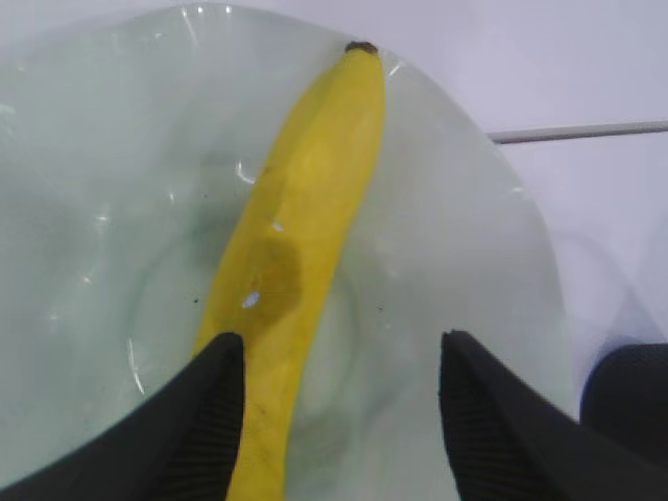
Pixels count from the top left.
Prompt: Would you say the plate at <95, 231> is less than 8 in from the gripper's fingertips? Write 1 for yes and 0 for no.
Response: 1

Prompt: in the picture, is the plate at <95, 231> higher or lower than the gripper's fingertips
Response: higher

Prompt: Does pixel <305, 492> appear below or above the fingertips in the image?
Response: below

